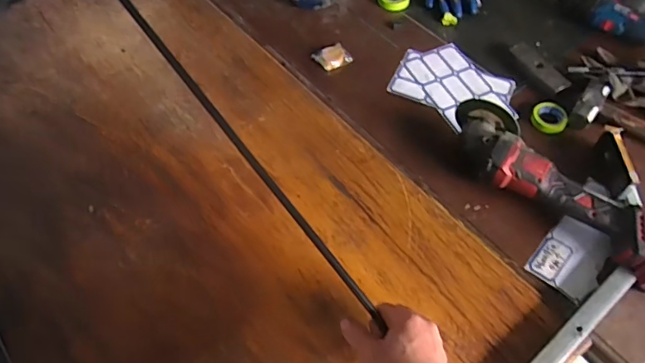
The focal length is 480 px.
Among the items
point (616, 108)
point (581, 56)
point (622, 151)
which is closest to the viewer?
point (622, 151)

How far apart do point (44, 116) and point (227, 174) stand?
38.1 centimetres

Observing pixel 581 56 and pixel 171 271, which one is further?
pixel 581 56

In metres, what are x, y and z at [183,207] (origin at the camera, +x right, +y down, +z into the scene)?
(-0.221, 0.042, 0.758)

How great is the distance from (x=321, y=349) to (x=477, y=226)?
0.30 m

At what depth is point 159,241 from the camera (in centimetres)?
73.2

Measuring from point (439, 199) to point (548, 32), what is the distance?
0.48 metres

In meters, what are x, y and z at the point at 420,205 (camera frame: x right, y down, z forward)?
(0.152, 0.037, 0.744)

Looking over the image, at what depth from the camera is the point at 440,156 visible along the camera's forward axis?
0.77m

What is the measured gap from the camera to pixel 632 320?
62.9cm

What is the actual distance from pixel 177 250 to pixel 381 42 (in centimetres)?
56.4

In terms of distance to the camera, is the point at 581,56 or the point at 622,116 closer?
the point at 622,116

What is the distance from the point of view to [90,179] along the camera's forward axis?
0.79 meters

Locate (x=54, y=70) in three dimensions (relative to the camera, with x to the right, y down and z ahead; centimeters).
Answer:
(-53.0, -22.0, 94.4)

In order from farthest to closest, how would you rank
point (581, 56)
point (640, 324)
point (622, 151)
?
point (581, 56), point (622, 151), point (640, 324)

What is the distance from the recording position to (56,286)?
68.9cm

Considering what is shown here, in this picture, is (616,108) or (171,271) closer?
(171,271)

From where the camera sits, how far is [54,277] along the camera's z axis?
696mm

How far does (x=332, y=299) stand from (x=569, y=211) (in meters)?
0.36

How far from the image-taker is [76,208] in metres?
0.76

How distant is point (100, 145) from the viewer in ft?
2.74

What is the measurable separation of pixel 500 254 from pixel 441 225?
9.4 cm

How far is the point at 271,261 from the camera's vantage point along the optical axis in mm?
706
